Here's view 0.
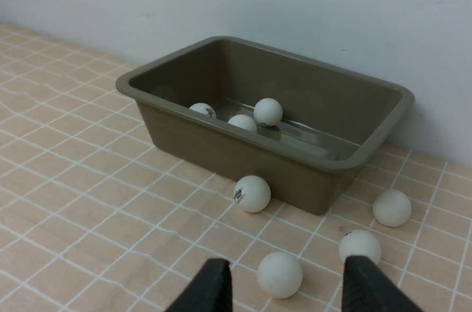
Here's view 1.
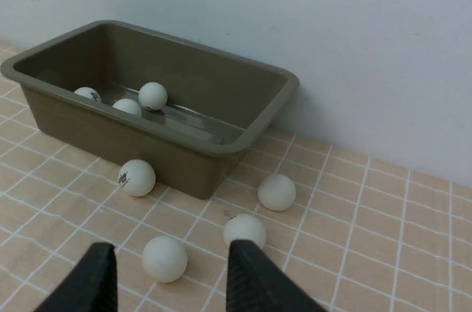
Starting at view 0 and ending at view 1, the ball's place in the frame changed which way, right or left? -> left
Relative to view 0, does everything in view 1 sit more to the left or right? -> left
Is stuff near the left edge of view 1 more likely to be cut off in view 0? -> no
